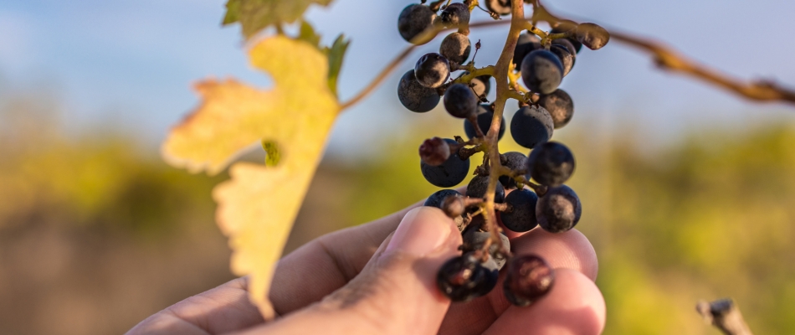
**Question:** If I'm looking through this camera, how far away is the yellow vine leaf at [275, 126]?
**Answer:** ~13.4 cm

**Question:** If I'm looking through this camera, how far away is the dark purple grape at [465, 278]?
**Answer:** ~16.0 cm

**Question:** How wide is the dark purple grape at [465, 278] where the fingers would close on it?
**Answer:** ~1.2 cm

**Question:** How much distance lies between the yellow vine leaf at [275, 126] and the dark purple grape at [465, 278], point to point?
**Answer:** ~6.2 cm

